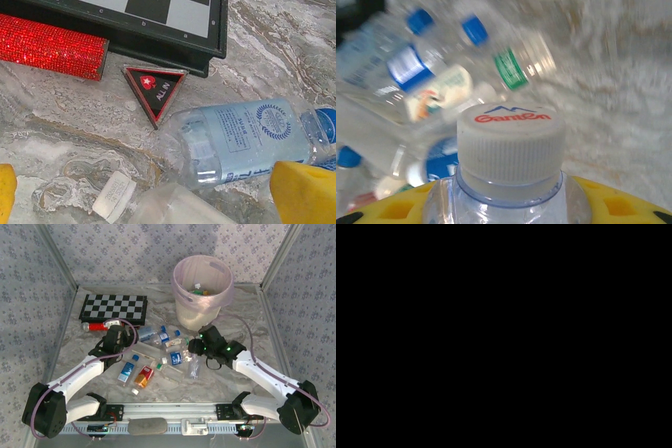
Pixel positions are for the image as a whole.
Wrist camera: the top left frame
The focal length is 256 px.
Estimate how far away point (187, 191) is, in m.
0.163
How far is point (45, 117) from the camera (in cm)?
21.6
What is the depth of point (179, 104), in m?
0.246
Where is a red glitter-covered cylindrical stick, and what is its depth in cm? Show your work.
Position in the image: (12, 40)
Edge pixels: (9, 61), (18, 18)
Size in the image = sqrt((18 - 9)**2 + (61 - 18)**2) = 44 px
Physical size ~ 3.7 cm
Depth = focal length * physical size / size in the image = 256 * 3.7 / 44 = 21.5 cm
